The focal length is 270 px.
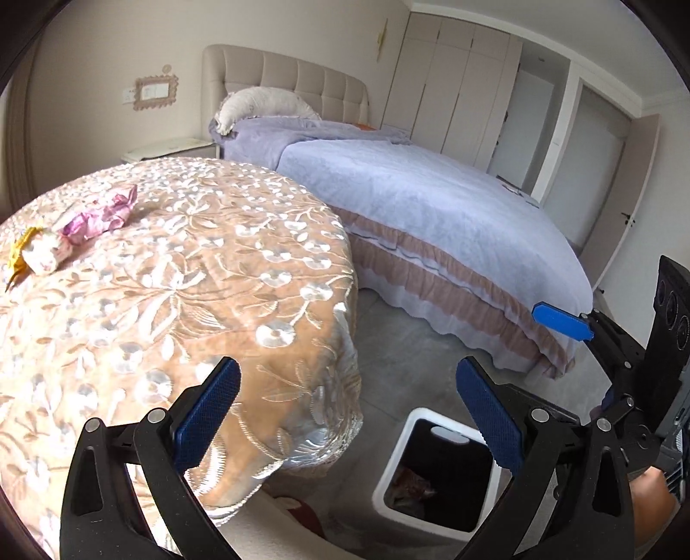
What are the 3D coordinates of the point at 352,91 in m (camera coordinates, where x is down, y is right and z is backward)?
(-1.941, 0.065, -2.088)

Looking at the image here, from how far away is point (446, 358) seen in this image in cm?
89.7

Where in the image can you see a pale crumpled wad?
(43, 254)

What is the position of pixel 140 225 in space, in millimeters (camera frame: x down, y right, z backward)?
(-75, -243, -238)

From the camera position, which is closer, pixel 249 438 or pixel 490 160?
pixel 249 438

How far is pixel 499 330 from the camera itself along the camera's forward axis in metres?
0.819

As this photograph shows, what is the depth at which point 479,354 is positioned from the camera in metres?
0.926

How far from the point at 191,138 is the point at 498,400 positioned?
1.672m

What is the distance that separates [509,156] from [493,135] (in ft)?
3.227

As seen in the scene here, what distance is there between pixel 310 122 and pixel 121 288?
1.666 metres

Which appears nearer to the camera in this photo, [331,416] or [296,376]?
[296,376]

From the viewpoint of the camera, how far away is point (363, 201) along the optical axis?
90.5 cm

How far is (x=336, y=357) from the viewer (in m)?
0.176

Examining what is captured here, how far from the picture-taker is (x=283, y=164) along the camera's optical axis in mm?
1008

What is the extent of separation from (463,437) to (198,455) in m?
0.465

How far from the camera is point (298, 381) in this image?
14.2 centimetres

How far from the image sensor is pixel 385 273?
0.996m

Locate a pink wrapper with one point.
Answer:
[101, 216]

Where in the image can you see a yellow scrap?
[16, 256]
